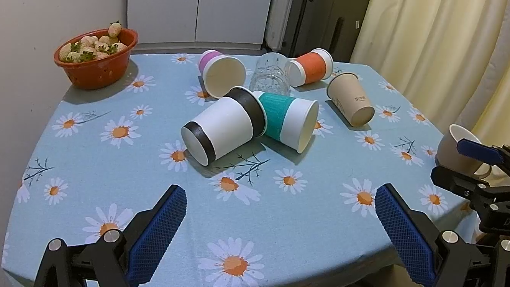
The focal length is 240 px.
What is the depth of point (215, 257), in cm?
19.1
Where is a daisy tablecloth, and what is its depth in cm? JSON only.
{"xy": [127, 171], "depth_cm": 23.8}
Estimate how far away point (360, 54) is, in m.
1.337
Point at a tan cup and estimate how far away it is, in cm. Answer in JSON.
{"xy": [352, 104], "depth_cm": 39.8}
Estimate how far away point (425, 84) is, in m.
1.001
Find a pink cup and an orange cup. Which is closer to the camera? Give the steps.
Pink cup: at (220, 71), depth ≈ 37.3 cm
Orange cup: at (312, 67), depth ≈ 47.0 cm
Depths: 37.3 < 47.0
Closer: pink cup
